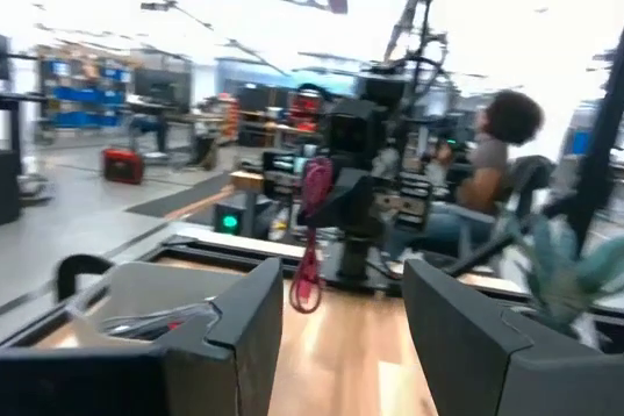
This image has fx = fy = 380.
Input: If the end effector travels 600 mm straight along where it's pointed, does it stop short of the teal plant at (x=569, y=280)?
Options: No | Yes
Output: No
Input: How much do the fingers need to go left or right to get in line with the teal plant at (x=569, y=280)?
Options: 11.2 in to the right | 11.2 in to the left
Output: 11.2 in to the right
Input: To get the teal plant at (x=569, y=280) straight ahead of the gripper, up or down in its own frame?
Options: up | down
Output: down
